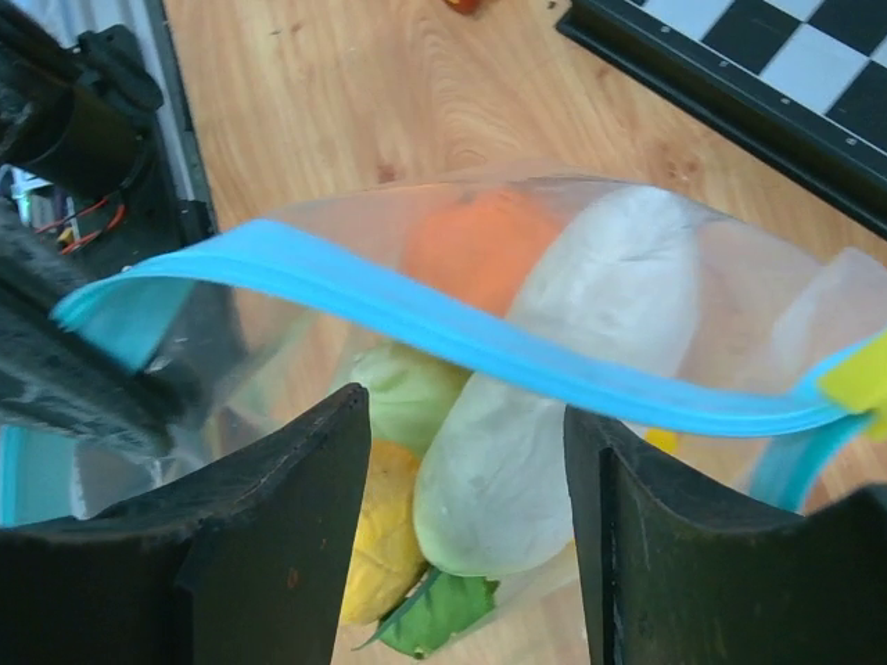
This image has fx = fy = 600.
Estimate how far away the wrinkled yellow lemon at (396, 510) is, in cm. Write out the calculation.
True span ≈ 5.5 cm
Opposite edges: (376, 619), (408, 450)
Span in the image = √((408 − 376)² + (619 − 450)²) = 172 px
Distance = focal length × true span / span in the image = 600 × 5.5 / 172 = 19.2 cm
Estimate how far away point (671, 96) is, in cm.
33.1
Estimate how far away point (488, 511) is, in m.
0.168
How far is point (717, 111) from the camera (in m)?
0.317
